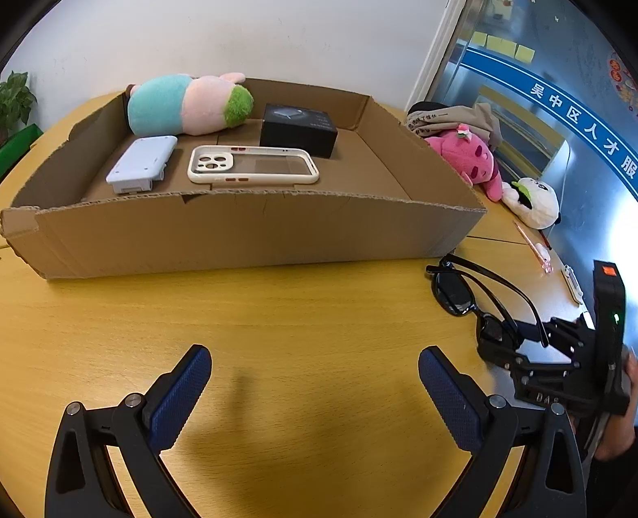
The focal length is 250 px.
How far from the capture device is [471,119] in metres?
0.493

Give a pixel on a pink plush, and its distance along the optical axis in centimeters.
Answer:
(470, 158), 43.7 centimeters

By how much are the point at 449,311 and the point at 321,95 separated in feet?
1.345

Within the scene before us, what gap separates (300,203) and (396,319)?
126 mm

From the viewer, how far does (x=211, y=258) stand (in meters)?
0.167

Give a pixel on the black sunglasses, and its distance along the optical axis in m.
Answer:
(461, 293), 0.230 m

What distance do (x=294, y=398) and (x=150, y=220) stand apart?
0.139 metres

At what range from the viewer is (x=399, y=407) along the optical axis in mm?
151

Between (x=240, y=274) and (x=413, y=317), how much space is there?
0.498 feet

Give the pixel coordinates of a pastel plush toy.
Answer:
(189, 103)

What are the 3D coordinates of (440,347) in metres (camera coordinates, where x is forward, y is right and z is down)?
(0.192, 0.107, 0.076)

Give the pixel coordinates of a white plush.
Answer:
(535, 201)

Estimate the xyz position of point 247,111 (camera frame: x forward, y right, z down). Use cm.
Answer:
(29.5, -9.7, -20.6)

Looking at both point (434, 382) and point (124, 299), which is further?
point (124, 299)

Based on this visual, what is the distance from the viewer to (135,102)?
0.220 metres

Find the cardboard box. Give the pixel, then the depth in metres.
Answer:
(246, 234), 0.155 metres

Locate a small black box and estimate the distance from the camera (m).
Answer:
(299, 130), 0.298 m

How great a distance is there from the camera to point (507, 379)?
184mm

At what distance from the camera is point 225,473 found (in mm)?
97

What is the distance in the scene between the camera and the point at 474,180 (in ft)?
1.520

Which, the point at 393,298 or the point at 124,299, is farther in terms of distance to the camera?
the point at 393,298

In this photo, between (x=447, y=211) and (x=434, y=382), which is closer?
(x=434, y=382)

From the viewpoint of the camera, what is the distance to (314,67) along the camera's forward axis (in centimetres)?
72.2
